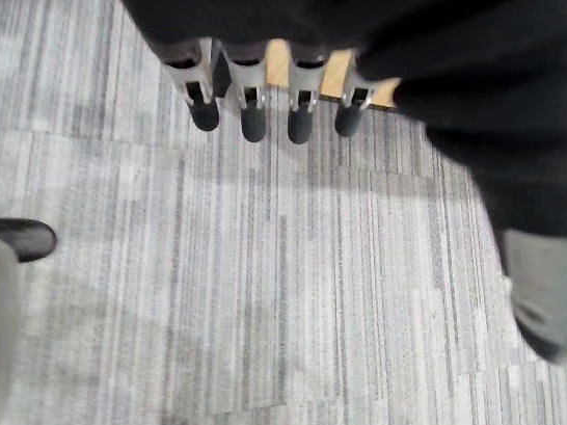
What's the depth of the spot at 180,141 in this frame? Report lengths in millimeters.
577 mm
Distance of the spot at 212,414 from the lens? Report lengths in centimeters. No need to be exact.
54 cm
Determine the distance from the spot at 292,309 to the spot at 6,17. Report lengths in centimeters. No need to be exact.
71 cm
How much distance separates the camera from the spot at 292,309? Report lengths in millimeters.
598 mm
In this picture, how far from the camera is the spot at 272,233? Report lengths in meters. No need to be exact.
0.60 m
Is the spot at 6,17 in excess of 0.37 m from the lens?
yep
